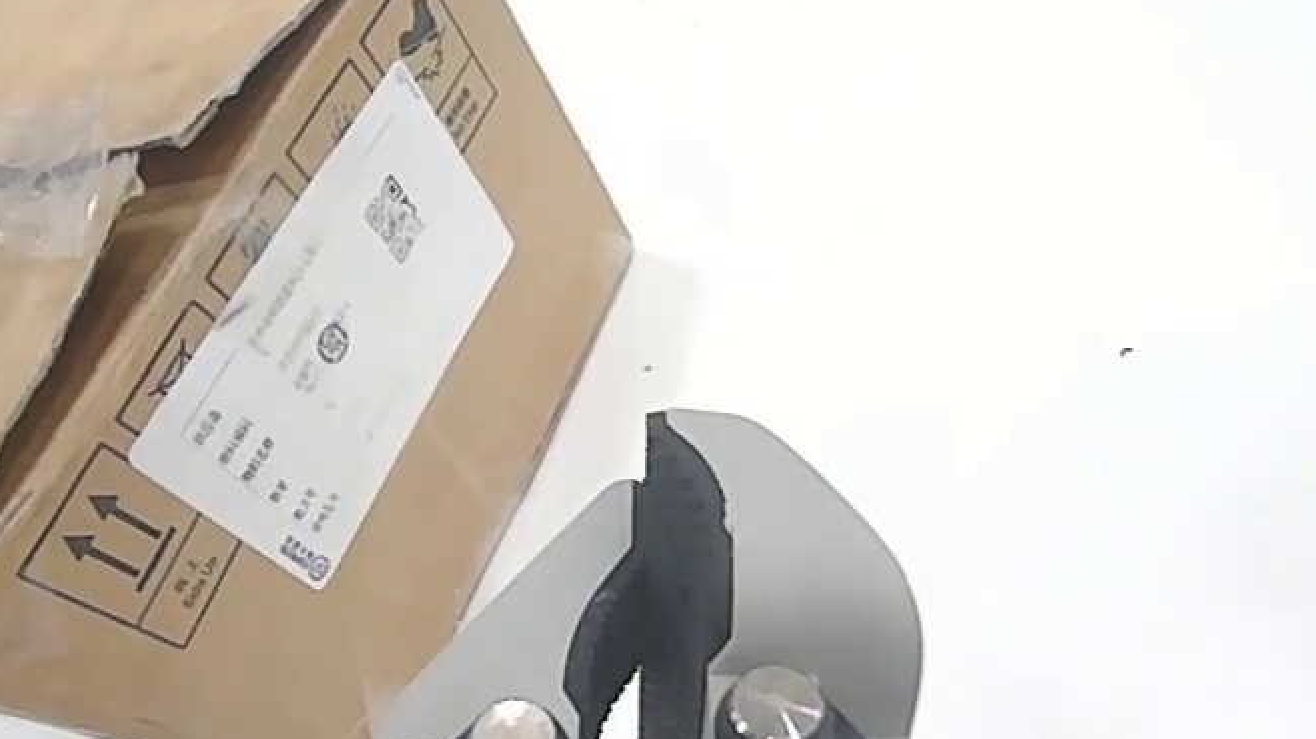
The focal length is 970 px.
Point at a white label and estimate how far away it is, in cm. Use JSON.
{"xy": [297, 403], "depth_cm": 25.4}
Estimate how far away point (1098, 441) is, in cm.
28.8
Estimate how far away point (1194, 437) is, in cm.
27.8
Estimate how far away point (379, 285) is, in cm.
27.0
